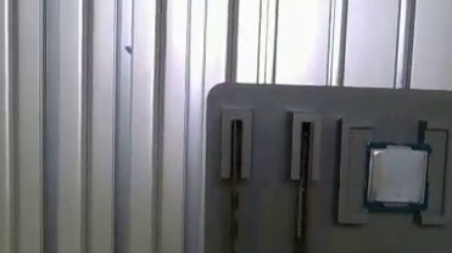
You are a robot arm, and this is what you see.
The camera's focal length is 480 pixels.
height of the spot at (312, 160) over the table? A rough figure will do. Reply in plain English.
Its height is 0.03 meters.

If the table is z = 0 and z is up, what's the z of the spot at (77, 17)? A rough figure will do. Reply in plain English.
Its height is 0.00 meters.

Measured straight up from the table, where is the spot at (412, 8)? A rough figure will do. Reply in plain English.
It's 0.00 meters up.

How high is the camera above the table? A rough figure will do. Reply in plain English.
The camera is at 0.27 meters.

